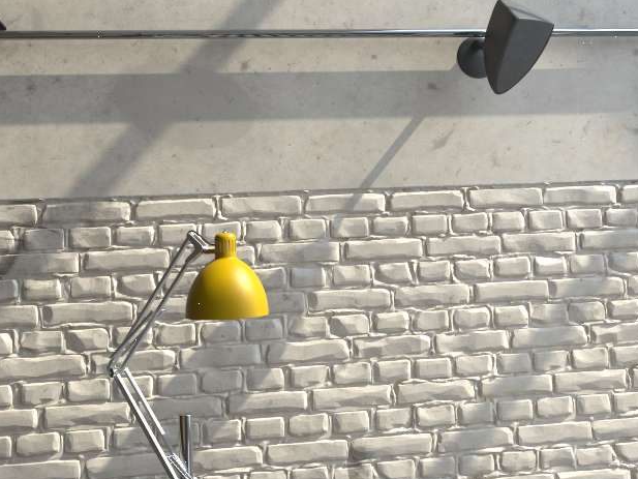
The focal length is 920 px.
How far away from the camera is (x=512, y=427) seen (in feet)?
10.0

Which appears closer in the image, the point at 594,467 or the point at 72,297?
the point at 72,297

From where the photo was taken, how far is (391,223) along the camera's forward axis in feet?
9.82

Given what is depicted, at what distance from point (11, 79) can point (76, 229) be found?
51cm

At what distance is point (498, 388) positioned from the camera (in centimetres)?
305

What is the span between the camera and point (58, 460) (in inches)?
113

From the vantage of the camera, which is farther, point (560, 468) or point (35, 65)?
point (560, 468)

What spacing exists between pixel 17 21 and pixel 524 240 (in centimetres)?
179

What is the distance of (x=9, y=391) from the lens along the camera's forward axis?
2837 millimetres

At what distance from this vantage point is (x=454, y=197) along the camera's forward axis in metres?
3.03

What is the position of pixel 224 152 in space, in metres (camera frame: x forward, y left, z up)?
(2.91, 0.30, 0.28)

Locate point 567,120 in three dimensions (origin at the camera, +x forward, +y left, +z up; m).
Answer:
(3.08, -0.84, 0.40)

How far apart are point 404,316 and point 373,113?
666mm

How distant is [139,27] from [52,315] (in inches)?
36.8

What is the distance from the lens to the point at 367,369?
299cm

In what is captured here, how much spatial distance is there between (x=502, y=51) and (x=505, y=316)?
0.88m

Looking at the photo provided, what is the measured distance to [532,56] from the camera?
9.24ft

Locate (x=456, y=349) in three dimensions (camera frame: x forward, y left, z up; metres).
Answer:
(3.04, -0.45, -0.35)

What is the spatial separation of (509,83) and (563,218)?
526mm

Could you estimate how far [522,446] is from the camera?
3.07 m
